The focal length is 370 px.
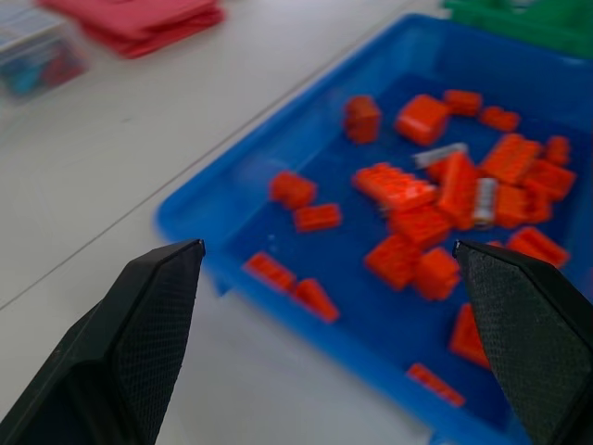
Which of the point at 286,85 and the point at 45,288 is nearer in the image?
the point at 45,288

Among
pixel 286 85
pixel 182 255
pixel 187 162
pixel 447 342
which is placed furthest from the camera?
pixel 286 85

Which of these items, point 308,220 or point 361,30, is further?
point 361,30

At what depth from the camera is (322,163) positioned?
0.31m

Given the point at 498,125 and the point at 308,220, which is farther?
the point at 498,125

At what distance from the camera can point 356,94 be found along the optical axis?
33.2 centimetres

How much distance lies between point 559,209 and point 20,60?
0.51 meters

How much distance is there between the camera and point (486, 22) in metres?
0.36

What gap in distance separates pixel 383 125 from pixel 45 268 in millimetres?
300

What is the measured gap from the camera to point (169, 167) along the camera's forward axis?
321 millimetres

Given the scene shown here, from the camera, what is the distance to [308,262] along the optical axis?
0.25m

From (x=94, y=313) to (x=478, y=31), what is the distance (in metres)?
0.39

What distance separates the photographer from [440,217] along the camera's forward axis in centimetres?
25.2

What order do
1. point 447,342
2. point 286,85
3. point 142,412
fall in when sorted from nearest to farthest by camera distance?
point 142,412
point 447,342
point 286,85

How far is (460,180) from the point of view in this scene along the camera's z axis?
270mm

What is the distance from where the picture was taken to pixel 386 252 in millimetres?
241

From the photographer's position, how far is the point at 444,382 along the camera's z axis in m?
0.19

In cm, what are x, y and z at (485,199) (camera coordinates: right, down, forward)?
(13.6, -1.8, 26.2)

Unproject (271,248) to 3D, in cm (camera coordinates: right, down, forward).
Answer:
(-1.7, 1.6, 25.3)

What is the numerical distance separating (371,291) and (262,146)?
12.2cm

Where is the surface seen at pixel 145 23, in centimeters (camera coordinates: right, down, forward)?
(-17.6, -23.4, 41.8)

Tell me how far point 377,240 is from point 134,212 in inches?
7.47

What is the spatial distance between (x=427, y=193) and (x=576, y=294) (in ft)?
0.66
